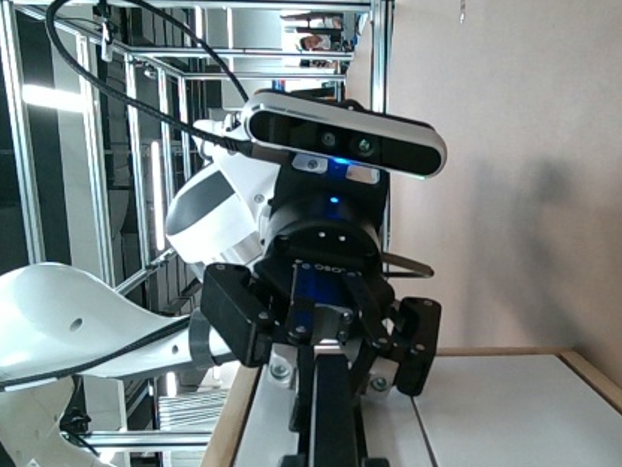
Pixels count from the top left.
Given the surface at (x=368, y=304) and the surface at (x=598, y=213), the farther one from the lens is the surface at (x=598, y=213).
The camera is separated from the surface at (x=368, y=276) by 11.0 inches.
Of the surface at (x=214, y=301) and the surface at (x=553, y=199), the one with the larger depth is the surface at (x=553, y=199).
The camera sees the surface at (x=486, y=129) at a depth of 21.4 inches.
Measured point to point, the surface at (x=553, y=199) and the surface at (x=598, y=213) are 2.7 inches apart.
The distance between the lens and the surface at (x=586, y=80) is 13.1 inches.
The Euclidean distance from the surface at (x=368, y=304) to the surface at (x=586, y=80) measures 7.8 inches.
